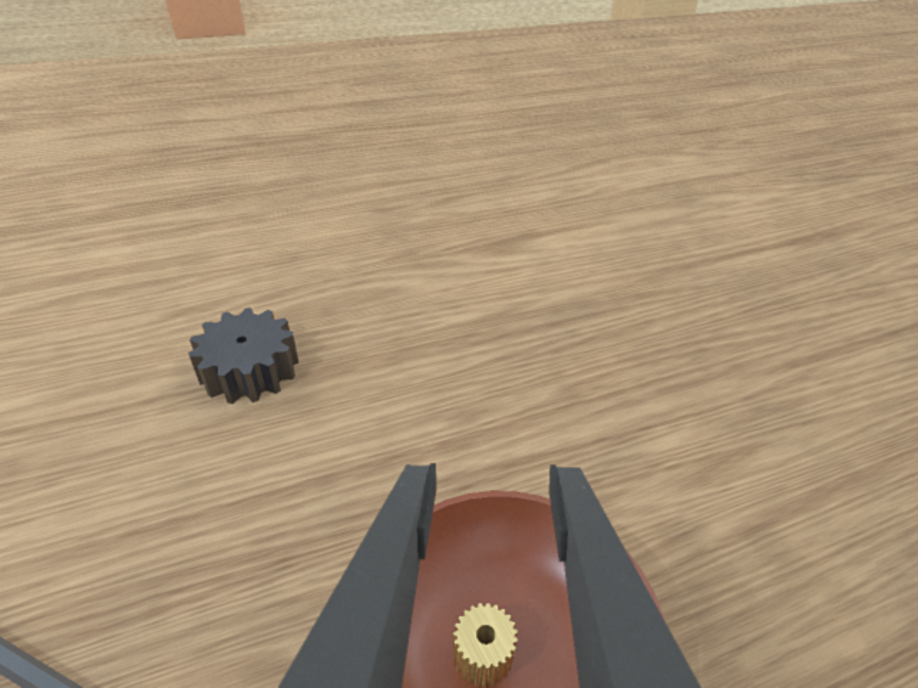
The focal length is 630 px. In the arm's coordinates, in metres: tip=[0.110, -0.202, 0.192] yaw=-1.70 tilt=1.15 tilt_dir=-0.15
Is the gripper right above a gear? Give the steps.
Gear: at (481, 657)
Going straight down, the gripper lands at: (470, 686)
Error right in the picture ~ 0.004 m
Error up in the picture ~ 0.003 m
Picture right, in the arm's axes = (cos(yaw), sin(yaw)) = (cos(-1.70), sin(-1.70)) = (-0.129, -0.992)
Picture up, in the arm's axes = (-sin(yaw), cos(yaw)) = (0.992, -0.129)
Move = error right * picture right + error up * picture up = 0.004 * (-0.129, -0.992) + 0.003 * (0.992, -0.129) = (0.002, -0.004) m
Target = tip + move = (0.110, -0.202) + (0.002, -0.004) = (0.112, -0.206) m
Length of the move = sqrt(0.002**2 + (-0.004)**2) = 0.004 m
Lined up (within 0.02 m)? 0.004 < 0.02, so yes
